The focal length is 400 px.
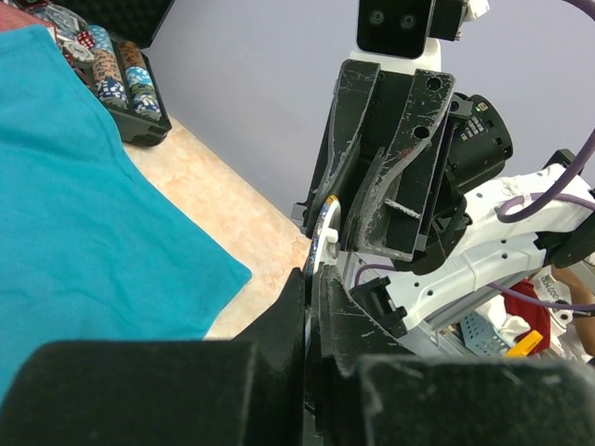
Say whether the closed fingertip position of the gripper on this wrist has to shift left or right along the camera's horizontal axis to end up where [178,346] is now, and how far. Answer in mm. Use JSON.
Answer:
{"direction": "left", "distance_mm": 17}

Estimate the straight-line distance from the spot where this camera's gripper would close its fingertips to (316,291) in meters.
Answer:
0.030

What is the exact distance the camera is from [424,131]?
19.6 cm

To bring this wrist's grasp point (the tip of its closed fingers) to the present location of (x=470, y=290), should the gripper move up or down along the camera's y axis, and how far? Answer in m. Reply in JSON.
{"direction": "down", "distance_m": 0.067}

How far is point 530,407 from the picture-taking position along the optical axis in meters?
0.030

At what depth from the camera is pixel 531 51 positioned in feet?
1.927

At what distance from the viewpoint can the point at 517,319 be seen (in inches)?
35.61

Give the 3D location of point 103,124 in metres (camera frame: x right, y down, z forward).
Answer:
(-0.250, -0.127, 0.528)

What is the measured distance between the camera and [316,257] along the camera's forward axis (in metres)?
0.137

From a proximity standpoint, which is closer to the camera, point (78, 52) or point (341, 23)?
point (78, 52)

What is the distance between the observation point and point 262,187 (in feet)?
2.696

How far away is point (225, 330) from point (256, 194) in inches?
12.54

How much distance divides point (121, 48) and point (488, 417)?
2.516 ft

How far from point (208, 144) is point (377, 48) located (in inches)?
23.88

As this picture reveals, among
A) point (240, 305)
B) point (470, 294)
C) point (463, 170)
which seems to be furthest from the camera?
point (470, 294)

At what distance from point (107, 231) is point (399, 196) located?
394 mm

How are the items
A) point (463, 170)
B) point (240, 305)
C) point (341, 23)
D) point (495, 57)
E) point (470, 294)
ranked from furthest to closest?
point (470, 294)
point (341, 23)
point (495, 57)
point (240, 305)
point (463, 170)

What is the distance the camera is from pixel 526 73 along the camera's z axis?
0.601m

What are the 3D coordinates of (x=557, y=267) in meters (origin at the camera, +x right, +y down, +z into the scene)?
(0.320, 0.054, 0.477)

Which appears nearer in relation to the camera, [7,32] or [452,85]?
[452,85]

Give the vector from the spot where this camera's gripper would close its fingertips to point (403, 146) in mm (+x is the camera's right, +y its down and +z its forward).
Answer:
(43, -56, 39)

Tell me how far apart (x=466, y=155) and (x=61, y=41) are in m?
0.578

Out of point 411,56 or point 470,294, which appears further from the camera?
point 470,294

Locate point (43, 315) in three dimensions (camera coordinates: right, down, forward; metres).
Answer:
(-0.236, 0.086, 0.381)

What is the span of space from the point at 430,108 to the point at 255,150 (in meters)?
0.615

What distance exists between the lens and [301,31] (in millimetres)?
678

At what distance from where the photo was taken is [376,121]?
0.710ft
